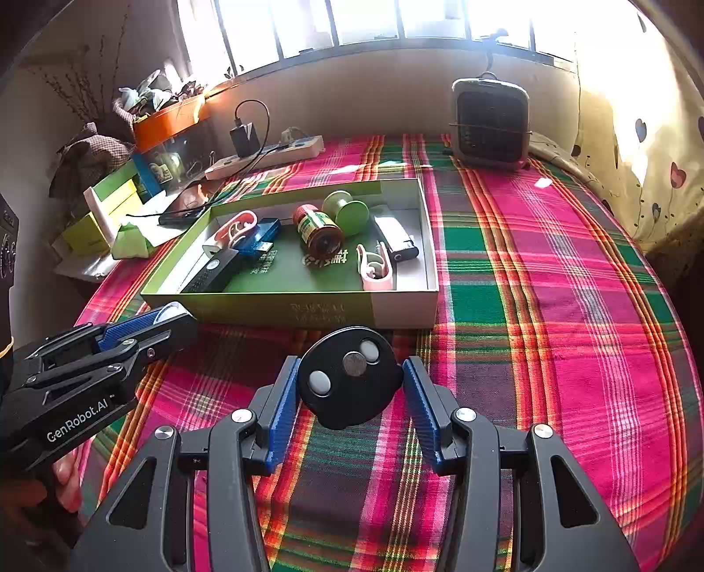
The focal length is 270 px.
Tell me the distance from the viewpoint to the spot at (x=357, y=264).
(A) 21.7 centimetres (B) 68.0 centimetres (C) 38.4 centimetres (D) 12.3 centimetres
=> A
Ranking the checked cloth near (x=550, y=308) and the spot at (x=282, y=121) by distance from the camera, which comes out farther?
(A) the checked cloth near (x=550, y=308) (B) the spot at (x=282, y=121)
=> B
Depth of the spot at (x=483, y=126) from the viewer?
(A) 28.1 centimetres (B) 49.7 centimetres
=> A
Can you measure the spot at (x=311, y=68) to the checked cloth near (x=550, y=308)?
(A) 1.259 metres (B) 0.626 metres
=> B
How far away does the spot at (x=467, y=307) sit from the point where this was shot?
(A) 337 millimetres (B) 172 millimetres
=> B
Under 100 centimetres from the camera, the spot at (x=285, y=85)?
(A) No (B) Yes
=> B
